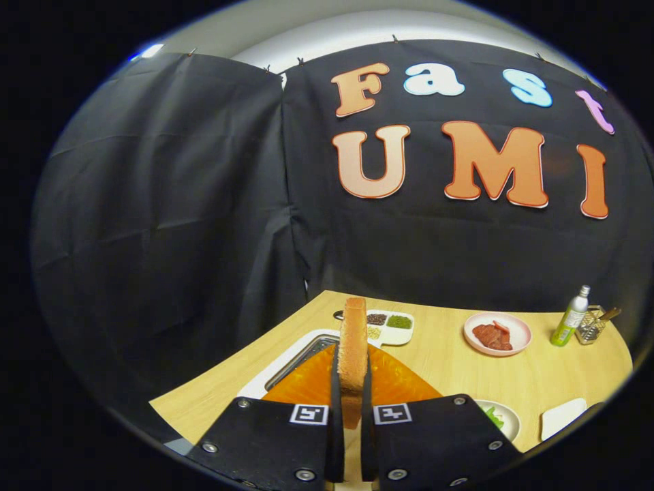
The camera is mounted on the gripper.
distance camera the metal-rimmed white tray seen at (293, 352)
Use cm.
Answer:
~27.2 centimeters
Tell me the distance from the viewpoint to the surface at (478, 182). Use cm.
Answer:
~57.4 centimeters
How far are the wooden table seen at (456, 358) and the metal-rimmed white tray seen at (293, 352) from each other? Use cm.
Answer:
~37.2 centimeters
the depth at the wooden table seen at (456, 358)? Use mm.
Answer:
~379 millimeters
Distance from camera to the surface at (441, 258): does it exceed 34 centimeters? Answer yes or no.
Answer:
yes
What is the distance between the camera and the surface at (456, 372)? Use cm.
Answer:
~33.4 centimeters
